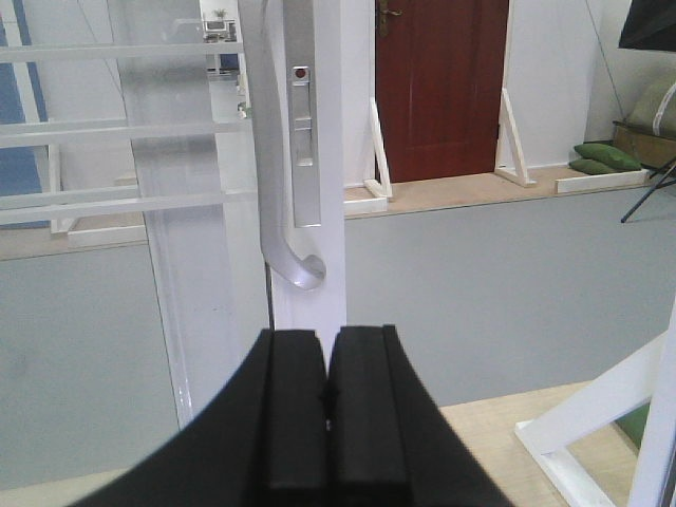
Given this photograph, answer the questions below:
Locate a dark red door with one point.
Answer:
(438, 89)

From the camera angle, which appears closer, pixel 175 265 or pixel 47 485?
pixel 175 265

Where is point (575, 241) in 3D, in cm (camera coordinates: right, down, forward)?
(117.7, 4.6, 247.5)

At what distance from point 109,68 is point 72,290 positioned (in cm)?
198.2

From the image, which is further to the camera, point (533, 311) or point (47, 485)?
point (533, 311)

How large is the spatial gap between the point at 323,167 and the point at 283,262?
101mm

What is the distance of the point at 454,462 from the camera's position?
0.245 ft

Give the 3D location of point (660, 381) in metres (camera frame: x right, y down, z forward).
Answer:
(0.511, 0.229, 0.801)

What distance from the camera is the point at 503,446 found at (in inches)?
51.43

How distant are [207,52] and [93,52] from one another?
0.314 ft

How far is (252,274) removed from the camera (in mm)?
538

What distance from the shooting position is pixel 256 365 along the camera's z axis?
0.329ft

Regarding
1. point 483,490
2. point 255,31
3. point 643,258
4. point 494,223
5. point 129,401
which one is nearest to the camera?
point 483,490

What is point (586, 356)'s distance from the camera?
1.660 m

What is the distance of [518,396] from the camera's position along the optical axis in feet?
4.822

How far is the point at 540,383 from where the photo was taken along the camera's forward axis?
1.544 metres

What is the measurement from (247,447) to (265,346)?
30 mm

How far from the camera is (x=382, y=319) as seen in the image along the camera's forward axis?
190.3 centimetres
